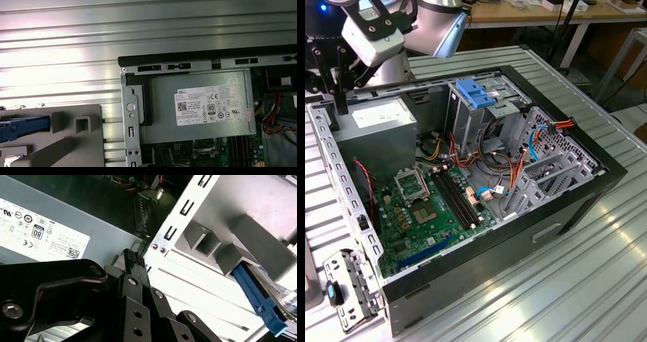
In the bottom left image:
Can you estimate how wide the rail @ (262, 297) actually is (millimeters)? approximately 21 millimeters
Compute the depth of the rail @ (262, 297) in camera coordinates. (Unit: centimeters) approximately 28.6 centimeters
